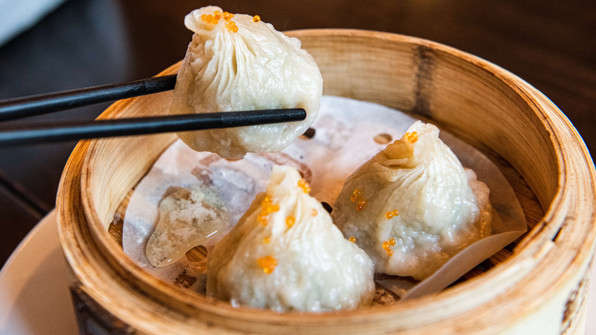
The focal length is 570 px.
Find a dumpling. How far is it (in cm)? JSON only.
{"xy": [289, 254], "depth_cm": 15.1}
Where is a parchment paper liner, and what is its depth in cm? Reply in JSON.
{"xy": [328, 179], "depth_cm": 21.7}
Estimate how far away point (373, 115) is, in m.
0.242
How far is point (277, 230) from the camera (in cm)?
15.2
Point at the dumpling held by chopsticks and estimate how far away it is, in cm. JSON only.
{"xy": [244, 81], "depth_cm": 17.2}
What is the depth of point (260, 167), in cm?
22.3
